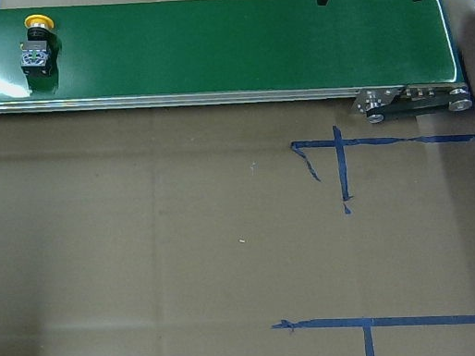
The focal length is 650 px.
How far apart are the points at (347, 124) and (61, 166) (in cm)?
39.7
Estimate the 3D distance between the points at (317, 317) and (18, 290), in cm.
36.9
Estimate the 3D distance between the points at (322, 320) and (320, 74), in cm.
31.0
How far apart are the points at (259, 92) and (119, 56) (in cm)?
19.2
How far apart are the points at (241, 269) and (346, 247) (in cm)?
13.6
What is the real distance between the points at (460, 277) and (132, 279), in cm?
40.5
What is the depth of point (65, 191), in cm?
87.0
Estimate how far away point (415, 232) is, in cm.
82.3
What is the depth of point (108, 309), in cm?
79.9
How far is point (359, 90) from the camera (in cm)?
83.7
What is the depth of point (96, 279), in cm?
81.6
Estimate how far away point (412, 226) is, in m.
0.83
